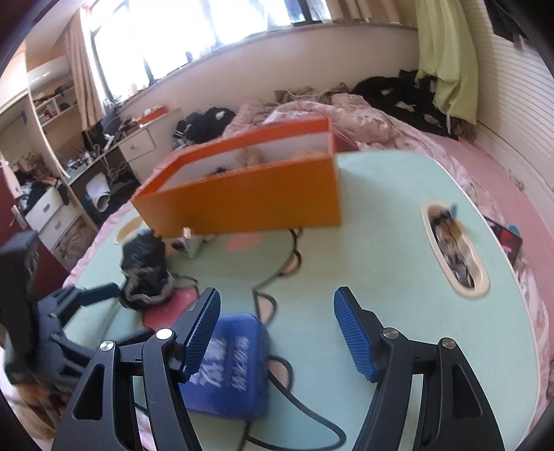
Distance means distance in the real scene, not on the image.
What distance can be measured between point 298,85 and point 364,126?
0.817 meters

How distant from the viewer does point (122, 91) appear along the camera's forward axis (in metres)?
1.256

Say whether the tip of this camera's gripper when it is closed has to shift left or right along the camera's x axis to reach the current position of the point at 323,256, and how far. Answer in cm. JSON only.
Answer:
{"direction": "right", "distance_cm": 3.6}

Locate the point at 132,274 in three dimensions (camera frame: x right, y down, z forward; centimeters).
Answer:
(-13.2, 3.6, 16.2)

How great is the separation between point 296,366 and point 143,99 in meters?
2.014

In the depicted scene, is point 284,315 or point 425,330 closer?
point 425,330

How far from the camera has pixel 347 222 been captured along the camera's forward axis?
0.606 feet

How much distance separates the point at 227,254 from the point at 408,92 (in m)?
1.270

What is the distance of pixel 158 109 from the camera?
3.997 ft

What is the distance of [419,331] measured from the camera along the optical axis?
3.85 inches

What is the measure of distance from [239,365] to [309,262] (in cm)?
9.5

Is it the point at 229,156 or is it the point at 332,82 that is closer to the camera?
the point at 229,156

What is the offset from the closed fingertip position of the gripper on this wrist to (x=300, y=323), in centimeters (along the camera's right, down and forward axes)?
(1.4, 2.0, -0.1)

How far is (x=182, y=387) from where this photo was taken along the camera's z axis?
0.293 feet

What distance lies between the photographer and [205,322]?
8.3cm

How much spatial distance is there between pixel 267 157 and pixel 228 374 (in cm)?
25.4

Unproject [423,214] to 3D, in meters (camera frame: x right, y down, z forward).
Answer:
(0.136, -0.020, 0.161)

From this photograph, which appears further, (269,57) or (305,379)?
(269,57)

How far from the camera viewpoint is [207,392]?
86 mm

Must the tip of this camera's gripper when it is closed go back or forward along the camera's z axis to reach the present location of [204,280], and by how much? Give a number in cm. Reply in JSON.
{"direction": "forward", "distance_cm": 5.0}

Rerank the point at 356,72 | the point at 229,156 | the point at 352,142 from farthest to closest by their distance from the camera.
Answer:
the point at 356,72, the point at 352,142, the point at 229,156

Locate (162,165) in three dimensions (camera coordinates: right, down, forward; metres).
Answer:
(-0.699, -0.430, 1.127)

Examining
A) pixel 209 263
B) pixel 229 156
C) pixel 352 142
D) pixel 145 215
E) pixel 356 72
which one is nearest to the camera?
pixel 209 263

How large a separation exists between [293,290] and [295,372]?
0.196ft

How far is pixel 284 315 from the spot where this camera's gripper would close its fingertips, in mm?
19

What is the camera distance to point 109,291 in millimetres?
163

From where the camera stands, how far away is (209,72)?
1.104 m
